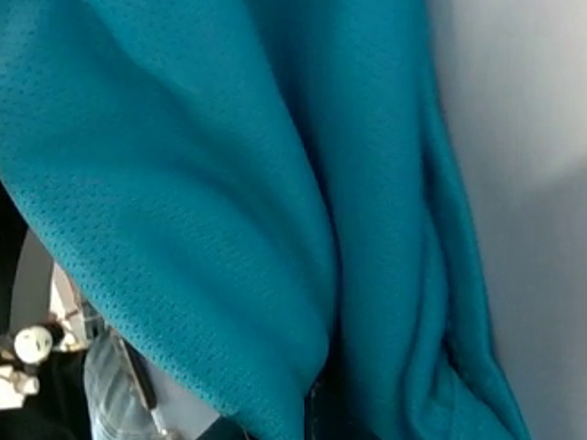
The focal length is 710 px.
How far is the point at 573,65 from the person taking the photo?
9.0 centimetres

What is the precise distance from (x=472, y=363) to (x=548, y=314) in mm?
19

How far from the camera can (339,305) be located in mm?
119

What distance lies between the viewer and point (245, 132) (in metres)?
0.109

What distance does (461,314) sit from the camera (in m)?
0.123

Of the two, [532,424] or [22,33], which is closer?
[22,33]

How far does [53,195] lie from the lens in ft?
0.338

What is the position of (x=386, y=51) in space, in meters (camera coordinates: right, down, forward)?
(0.014, -0.026, 0.111)

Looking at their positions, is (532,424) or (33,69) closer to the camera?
(33,69)

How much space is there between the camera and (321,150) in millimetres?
118

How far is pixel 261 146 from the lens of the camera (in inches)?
4.33

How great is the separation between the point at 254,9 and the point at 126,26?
0.024 meters

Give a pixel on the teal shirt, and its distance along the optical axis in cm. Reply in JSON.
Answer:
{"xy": [179, 110], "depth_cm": 10.7}

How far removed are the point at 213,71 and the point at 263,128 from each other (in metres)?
0.011

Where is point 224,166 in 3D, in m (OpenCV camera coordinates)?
(-0.011, -0.008, 0.110)

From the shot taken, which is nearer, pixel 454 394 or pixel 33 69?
pixel 33 69

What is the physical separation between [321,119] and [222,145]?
0.058 feet

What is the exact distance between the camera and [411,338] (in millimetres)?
118
